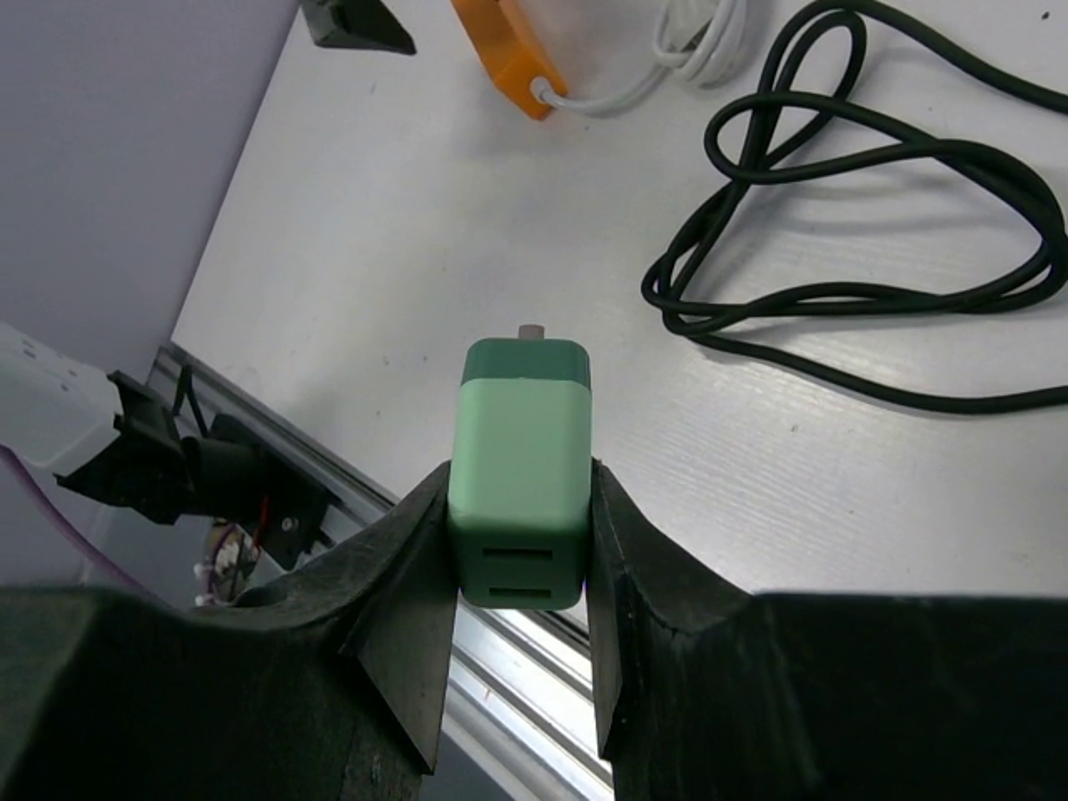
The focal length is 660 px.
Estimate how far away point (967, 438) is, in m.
0.266
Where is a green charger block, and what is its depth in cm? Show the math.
Location: (524, 418)
Edges: (518, 606), (522, 339)
Size in the image = √((522 - 518)² + (606 - 339)²) = 267 px
Real size ≈ 5.4 cm
Depth = focal length · real size / size in the image = 660 · 5.4 / 267 = 13.3 cm
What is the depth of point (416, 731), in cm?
8.8
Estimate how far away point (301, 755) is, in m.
0.056
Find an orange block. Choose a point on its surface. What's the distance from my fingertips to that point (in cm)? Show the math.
Where the fingertips would meet: at (523, 478), depth ≈ 14.9 cm
Orange block: at (513, 57), depth ≈ 42.1 cm
Forward = object depth - fingertip depth = 42.1 - 14.9 = 27.2 cm
Right of the fingertips ≈ -1.7 cm
Down from the fingertips ≈ -23.9 cm
Distance = √(forward² + right² + down²) = √(27.2² + (-1.7)² + (-23.9)²) = 36.2 cm
